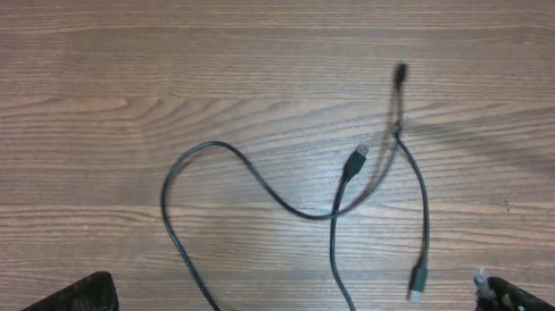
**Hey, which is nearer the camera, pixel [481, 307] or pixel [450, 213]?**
pixel [481, 307]

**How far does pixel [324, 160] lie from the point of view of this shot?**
41.8 cm

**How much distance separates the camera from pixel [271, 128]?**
42.6 cm

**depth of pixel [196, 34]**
45.1 cm

